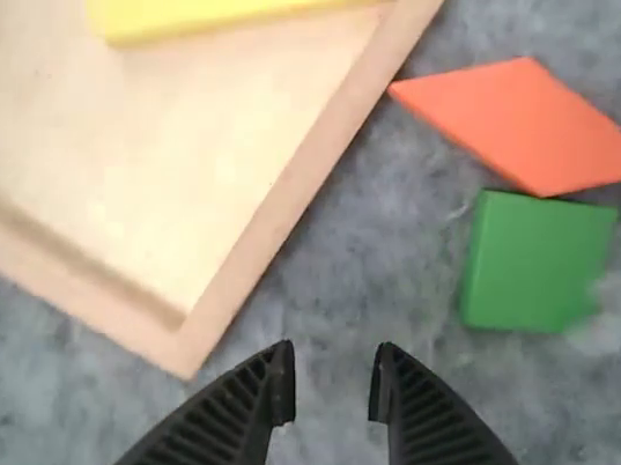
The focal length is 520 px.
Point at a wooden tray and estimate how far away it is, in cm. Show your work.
Position in the image: (294, 208)
Edge pixels: (200, 32), (200, 366)
Apparent size = 366 − 32 = 334 px
Actual size ≈ 8.4 cm
Distance = focal length × actual size ÷ apparent size = 520 × 8.4 ÷ 334 = 13.1 cm
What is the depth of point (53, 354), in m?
0.14
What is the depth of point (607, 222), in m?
0.14
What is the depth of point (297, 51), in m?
0.13
